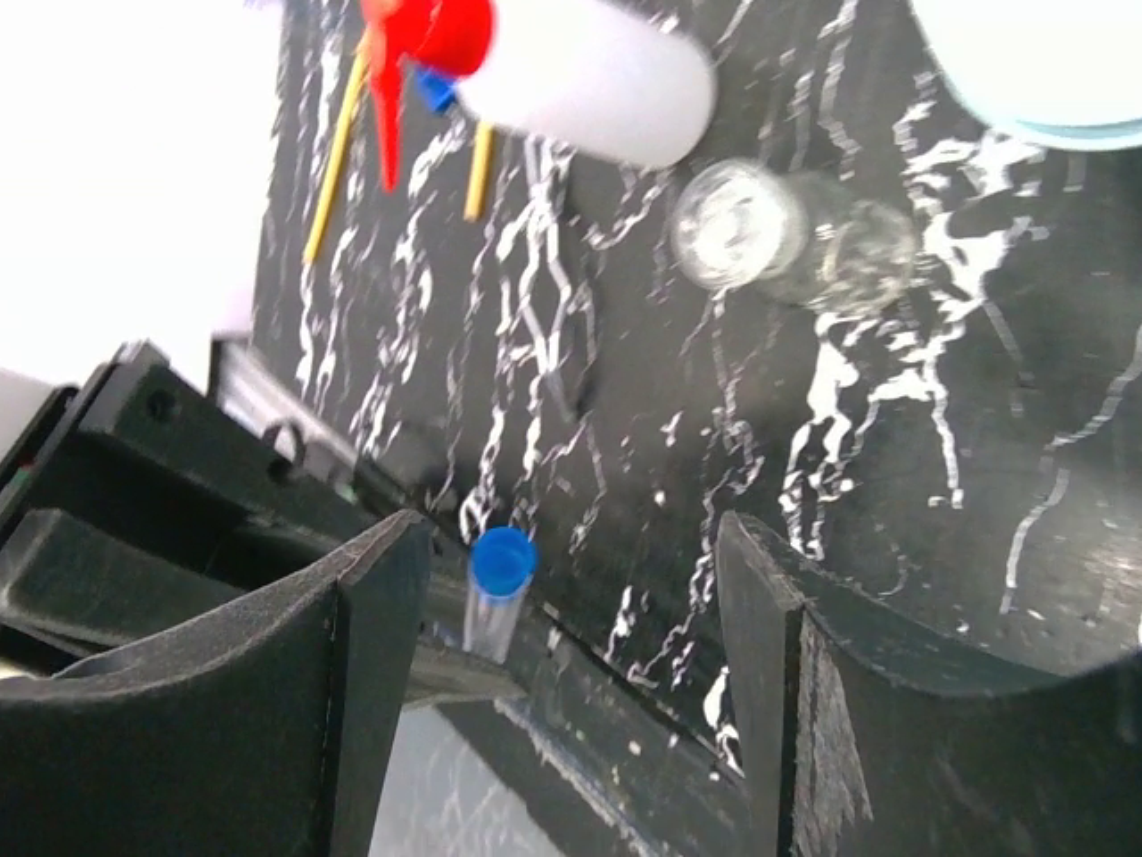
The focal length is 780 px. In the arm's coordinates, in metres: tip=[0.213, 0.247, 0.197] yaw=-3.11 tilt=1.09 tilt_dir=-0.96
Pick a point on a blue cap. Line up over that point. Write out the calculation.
Blue cap: pixel (504, 554)
Going straight down, the gripper lands at: (952, 470)
Offset right in the image: about -0.016 m
Offset up in the image: about -0.006 m
Image right, in the arm's axes = (cos(yaw), sin(yaw)) = (cos(-3.11), sin(-3.11)) = (-1.000, -0.032)
Image up, in the arm's axes = (-sin(yaw), cos(yaw)) = (0.032, -1.000)
Move = offset right * image right + offset up * image up = -0.016 * (-1.000, -0.032) + (-0.006) * (0.032, -1.000) = (0.016, 0.007) m
Target = tip + move = (0.213, 0.247) + (0.016, 0.007) = (0.229, 0.254) m
Length of the move = sqrt(0.016^2 + 0.007^2) = 0.017 m
Lined up before the move (within 0.02 m)? 0.017 < 0.02, so yes
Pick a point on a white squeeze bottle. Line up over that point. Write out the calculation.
White squeeze bottle: pixel (566, 70)
Going straight down, the gripper lands at: (952, 470)
Offset right in the image: about -0.103 m
Offset up in the image: about 0.147 m
Image right, in the arm's axes = (cos(yaw), sin(yaw)) = (cos(-3.11), sin(-3.11)) = (-1.000, -0.032)
Image up, in the arm's axes = (-sin(yaw), cos(yaw)) = (0.032, -1.000)
Move = offset right * image right + offset up * image up = -0.103 * (-1.000, -0.032) + 0.147 * (0.032, -1.000) = (0.108, -0.144) m
Target = tip + move = (0.213, 0.247) + (0.108, -0.144) = (0.321, 0.103) m
Length of the move = sqrt(0.108^2 + (-0.144)^2) = 0.180 m
Lined up before the move (within 0.02 m)? 0.180 >= 0.02, so no
